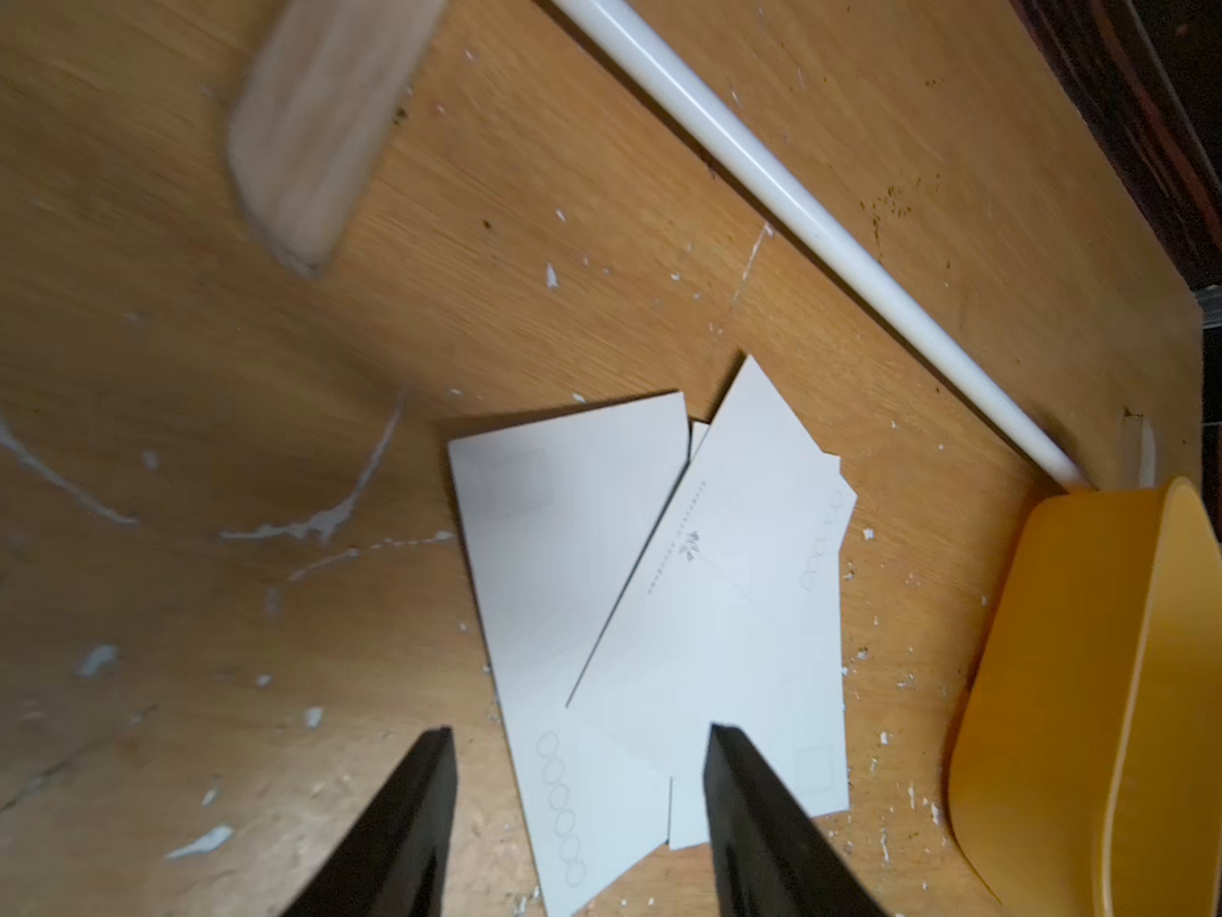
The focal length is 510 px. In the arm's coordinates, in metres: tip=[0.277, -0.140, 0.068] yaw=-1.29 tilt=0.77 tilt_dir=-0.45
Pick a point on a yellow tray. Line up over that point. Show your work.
Yellow tray: at (1096, 743)
Where the gripper would land: (456, 668)
Offset right in the image ≈ 0.266 m
Offset up in the image ≈ -0.054 m
Image right, in the arm's axes = (cos(yaw), sin(yaw)) = (cos(-1.29), sin(-1.29)) = (0.277, -0.961)
Image up, in the arm's axes = (-sin(yaw), cos(yaw)) = (0.961, 0.277)
Move = offset right × image right + offset up × image up = 0.266 × (0.277, -0.961) + (-0.054) × (0.961, 0.277) = (0.022, -0.271) m
Target = tip + move = (0.277, -0.140) + (0.022, -0.271) = (0.299, -0.411) m
Length of the move = √(0.022² + (-0.271)²) = 0.272 m
Lined up before the move (within 0.02 m)? 0.272 ≥ 0.02, so no
